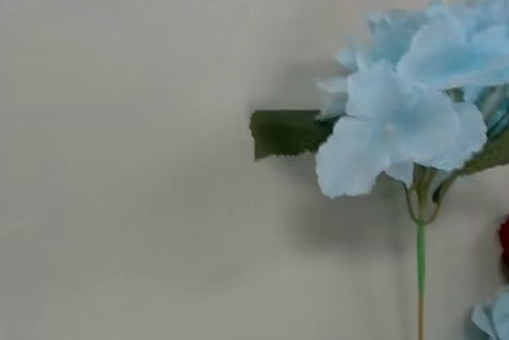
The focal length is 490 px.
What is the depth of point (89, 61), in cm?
22.2
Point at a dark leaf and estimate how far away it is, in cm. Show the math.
Position in the image: (272, 133)
Edge pixels: (291, 110), (291, 155)
Apparent span = 155 − 110 = 45 px
Real span ≈ 2.5 cm
Depth = focal length × real span / apparent span = 490 × 2.5 / 45 = 27.2 cm
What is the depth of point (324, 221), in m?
0.283
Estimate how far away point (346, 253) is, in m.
0.289
